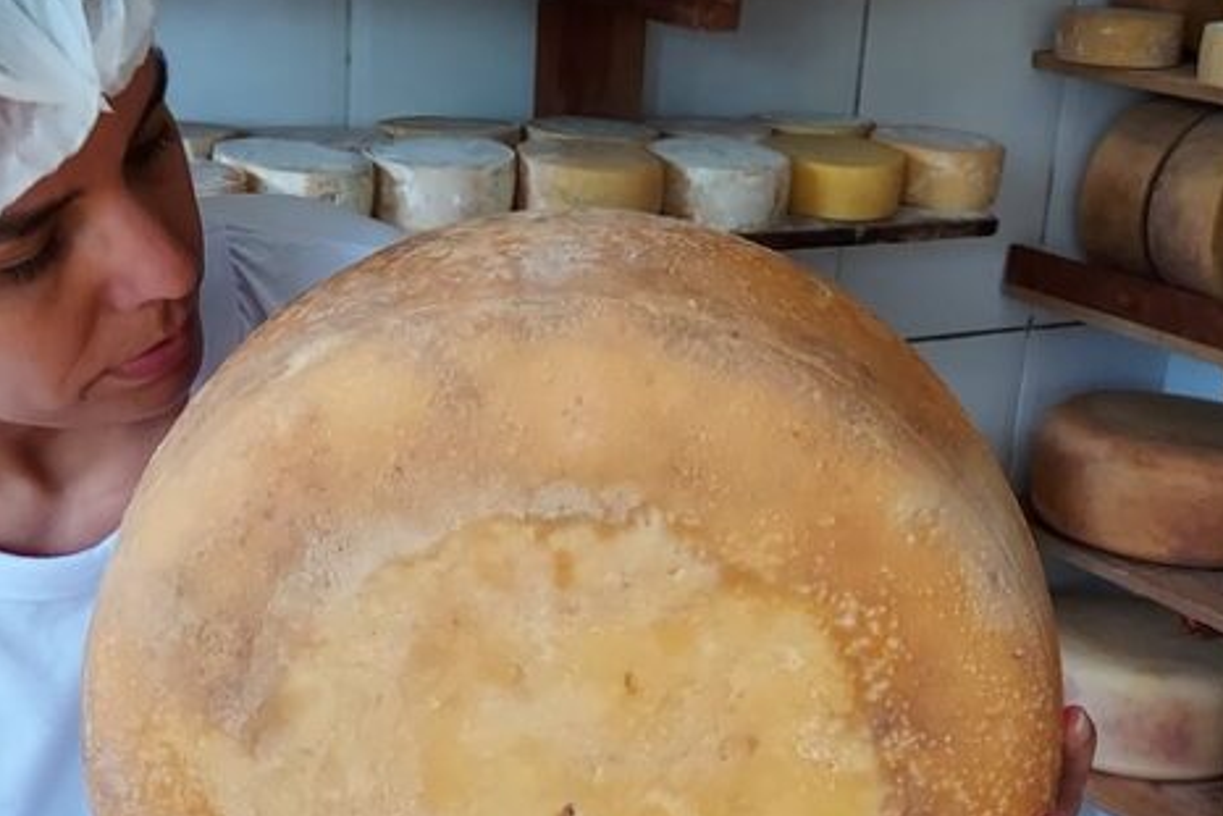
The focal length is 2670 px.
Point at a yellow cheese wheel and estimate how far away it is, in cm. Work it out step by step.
Location: (570, 688)
Edges: (95, 657), (1053, 722)
Span in pixels = √((1053 − 95)² + (722 − 657)²) = 960 px
Real span ≈ 33.6 cm
Distance from the camera = focal length × real span / span in pixels = 2670 × 33.6 / 960 = 93.5 cm
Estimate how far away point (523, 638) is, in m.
0.923
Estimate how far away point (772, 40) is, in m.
2.156
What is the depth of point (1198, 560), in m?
2.179
